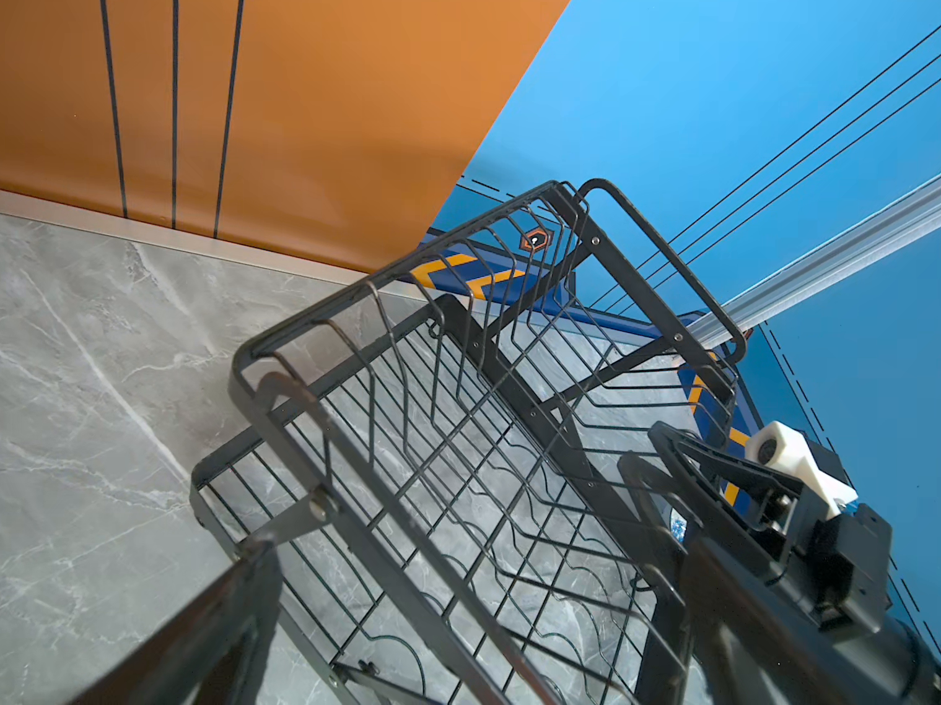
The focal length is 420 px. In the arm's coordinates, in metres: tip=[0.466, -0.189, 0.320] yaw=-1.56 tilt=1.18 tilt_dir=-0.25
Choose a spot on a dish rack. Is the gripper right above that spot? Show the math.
Dish rack: at (448, 404)
Going straight down, the gripper lands at: (255, 634)
Offset right in the picture ≈ 0.140 m
Offset up in the picture ≈ 0.202 m
Picture right, in the arm's axes = (cos(yaw), sin(yaw)) = (cos(-1.56), sin(-1.56)) = (0.011, -1.000)
Picture up, in the arm's axes = (-sin(yaw), cos(yaw)) = (1.000, 0.011)
Move = offset right * picture right + offset up * picture up = 0.140 * (0.011, -1.000) + 0.202 * (1.000, 0.011) = (0.204, -0.138) m
Goal = tip + move = (0.466, -0.189) + (0.204, -0.138) = (0.670, -0.327) m
Distance to move = sqrt(0.204^2 + (-0.138)^2) = 0.246 m
Lined up (within 0.02 m)? 0.246 >= 0.02, so no
